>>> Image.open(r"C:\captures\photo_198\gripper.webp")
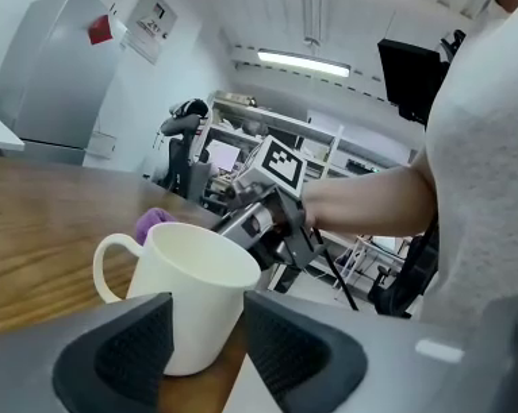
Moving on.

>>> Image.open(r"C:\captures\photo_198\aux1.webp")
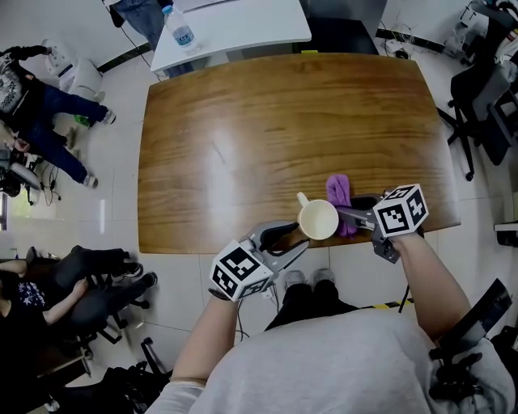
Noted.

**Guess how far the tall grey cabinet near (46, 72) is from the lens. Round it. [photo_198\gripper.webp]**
Roughly 0.5 m

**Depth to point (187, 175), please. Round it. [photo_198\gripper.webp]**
Roughly 1.4 m

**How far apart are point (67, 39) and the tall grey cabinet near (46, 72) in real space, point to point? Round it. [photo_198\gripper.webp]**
Roughly 0.2 m

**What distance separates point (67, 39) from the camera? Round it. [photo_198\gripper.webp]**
Roughly 0.5 m

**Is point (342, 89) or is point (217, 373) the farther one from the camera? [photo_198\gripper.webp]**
Point (342, 89)

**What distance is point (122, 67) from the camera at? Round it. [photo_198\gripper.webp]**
Roughly 1.3 m

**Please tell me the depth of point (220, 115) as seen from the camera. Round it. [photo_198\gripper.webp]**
Roughly 3.4 m

